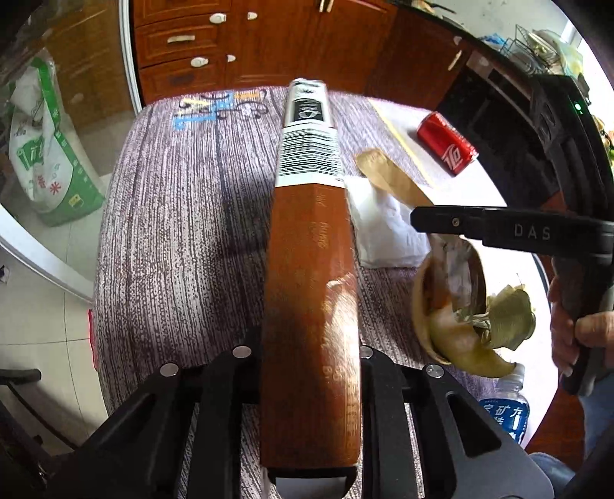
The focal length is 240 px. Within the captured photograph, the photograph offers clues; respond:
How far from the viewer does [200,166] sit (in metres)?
0.200

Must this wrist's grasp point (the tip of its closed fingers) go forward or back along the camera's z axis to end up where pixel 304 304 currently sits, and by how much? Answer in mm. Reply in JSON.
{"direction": "back", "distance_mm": 73}

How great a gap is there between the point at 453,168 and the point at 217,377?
0.370 meters

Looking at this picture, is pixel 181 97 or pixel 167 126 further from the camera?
pixel 181 97

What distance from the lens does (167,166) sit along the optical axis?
0.191 m

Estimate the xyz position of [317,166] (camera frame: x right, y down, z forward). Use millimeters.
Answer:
(6, -28, 76)

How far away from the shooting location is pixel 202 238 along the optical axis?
168 millimetres

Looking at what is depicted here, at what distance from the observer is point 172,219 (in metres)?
0.170

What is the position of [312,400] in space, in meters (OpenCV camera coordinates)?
(0.003, 0.036, 0.048)

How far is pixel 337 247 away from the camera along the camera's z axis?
64mm

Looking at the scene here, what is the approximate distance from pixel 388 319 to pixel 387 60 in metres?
1.374

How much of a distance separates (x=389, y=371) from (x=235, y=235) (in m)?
0.144

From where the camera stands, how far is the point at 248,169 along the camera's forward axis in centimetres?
20.8

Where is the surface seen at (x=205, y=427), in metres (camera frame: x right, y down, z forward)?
(-0.024, 0.045, 0.043)

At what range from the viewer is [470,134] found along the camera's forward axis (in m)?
1.356

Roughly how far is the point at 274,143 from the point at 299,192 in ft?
0.612

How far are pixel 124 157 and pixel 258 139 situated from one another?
0.150 meters

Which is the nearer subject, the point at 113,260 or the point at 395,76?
the point at 113,260

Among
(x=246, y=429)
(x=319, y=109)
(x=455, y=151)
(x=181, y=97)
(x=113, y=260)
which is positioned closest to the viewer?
(x=319, y=109)

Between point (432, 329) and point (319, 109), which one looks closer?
point (319, 109)

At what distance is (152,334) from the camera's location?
0.424ft

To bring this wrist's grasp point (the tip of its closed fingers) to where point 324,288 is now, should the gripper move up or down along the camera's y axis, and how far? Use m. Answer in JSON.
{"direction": "up", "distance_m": 0.025}

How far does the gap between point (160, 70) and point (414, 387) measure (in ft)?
4.108

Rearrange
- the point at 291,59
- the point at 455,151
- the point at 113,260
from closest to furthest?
the point at 113,260
the point at 455,151
the point at 291,59

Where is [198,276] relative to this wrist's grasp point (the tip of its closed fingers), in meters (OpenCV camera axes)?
(-0.071, -0.016, 0.024)

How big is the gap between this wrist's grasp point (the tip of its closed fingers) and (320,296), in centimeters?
7.6

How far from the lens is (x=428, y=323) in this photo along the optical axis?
0.490 ft
